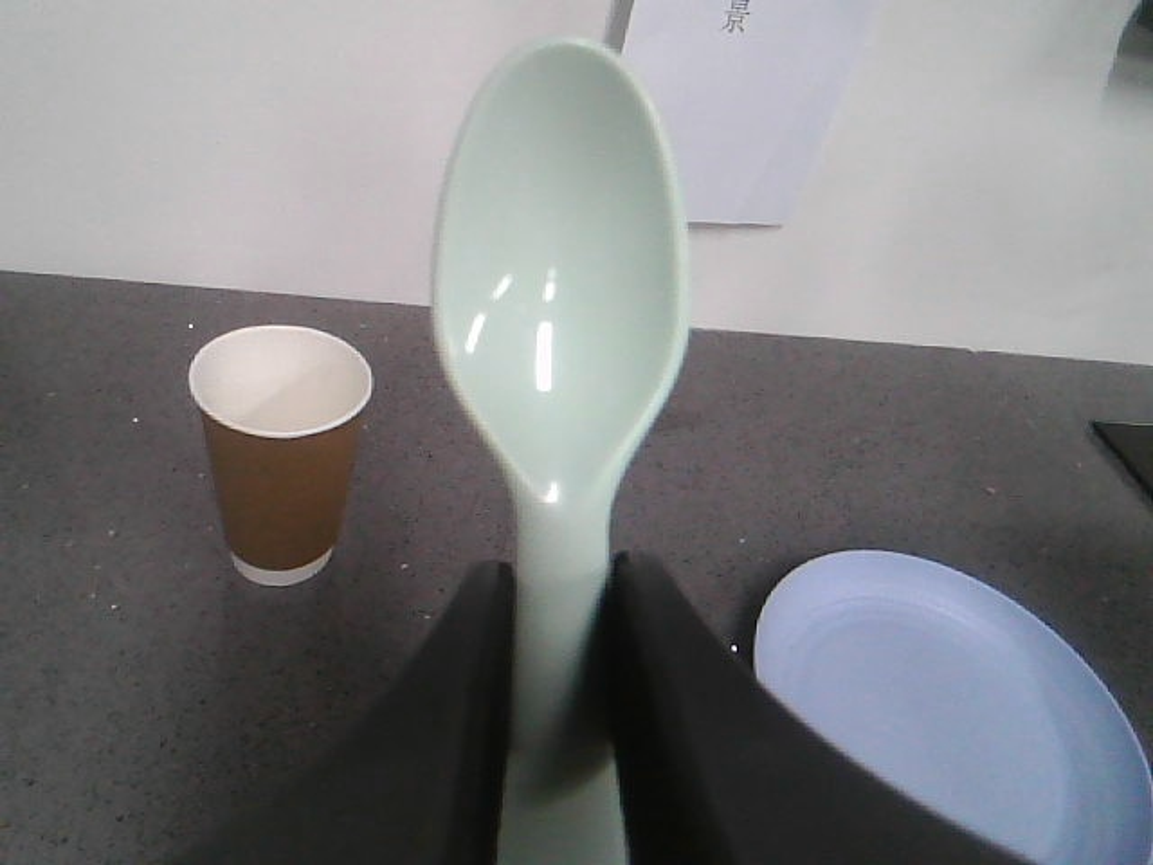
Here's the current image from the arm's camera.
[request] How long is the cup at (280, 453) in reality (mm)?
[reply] 143 mm
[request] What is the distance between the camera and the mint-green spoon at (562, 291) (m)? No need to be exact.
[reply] 0.13 m
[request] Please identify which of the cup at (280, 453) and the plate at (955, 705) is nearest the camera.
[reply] the cup
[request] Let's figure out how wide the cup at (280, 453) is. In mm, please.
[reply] 77 mm
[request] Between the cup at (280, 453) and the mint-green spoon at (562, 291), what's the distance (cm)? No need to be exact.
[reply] 33 cm
